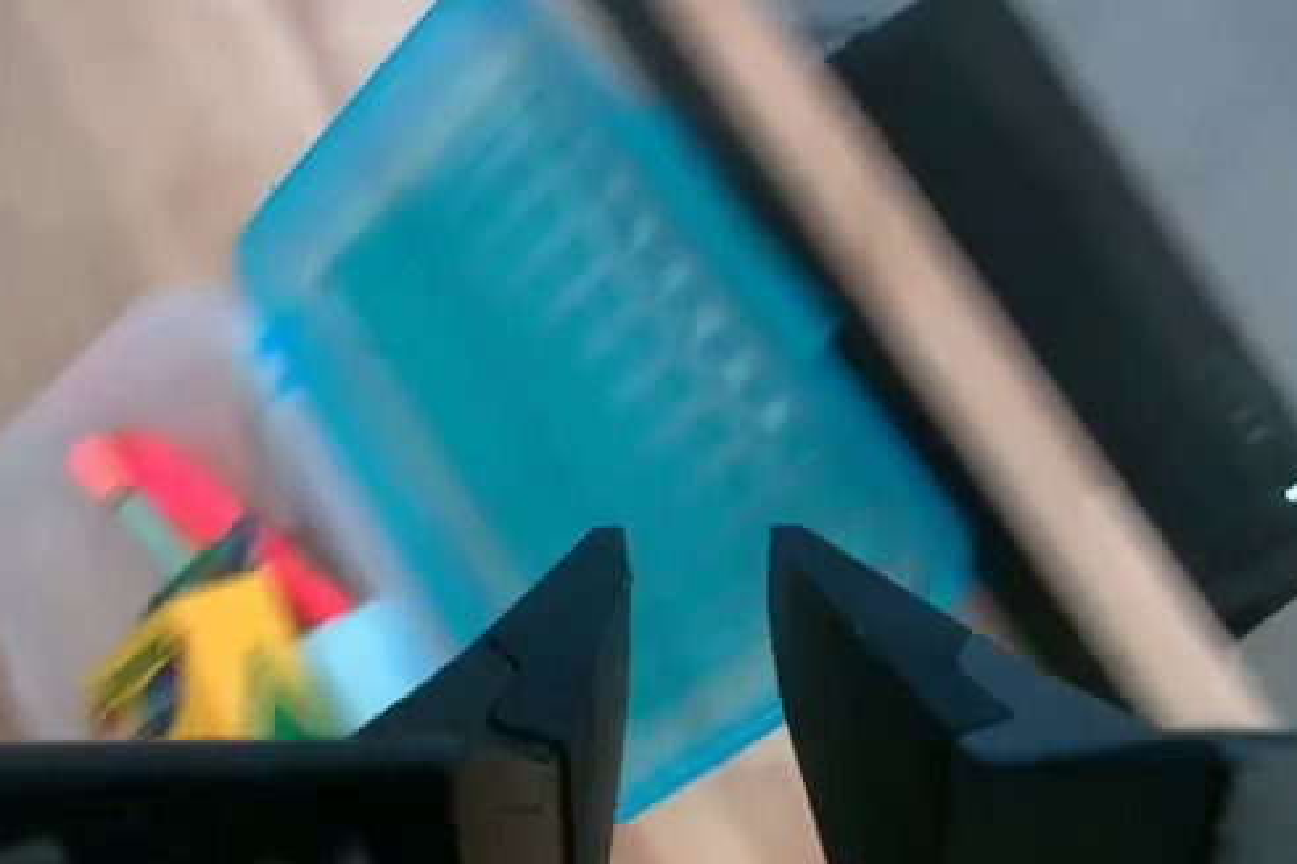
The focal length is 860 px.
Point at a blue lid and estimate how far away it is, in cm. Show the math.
Location: (550, 328)
Edge pixels: (380, 517), (774, 246)
Apparent size = sqrt((774 - 380)^2 + (517 - 246)^2) = 478 px
Real size: about 15.7 cm
Distance = focal length * real size / apparent size = 860 * 15.7 / 478 = 28.2 cm
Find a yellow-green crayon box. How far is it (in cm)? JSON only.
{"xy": [204, 677], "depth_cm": 23.3}
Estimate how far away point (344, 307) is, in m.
0.298
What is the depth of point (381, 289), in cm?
29.4
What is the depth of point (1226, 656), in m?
0.222
